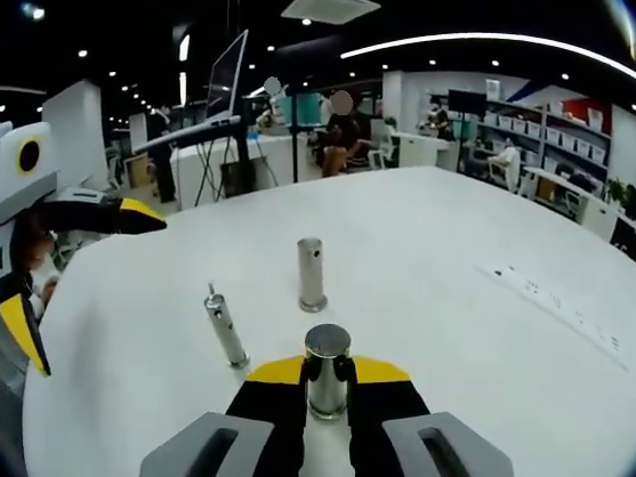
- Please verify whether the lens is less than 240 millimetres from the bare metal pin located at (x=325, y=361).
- Yes
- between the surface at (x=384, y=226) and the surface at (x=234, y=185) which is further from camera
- The surface at (x=234, y=185)
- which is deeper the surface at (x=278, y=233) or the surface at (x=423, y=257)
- The surface at (x=278, y=233)
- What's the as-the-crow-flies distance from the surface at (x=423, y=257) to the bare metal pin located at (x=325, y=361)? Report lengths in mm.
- Approximately 232 millimetres
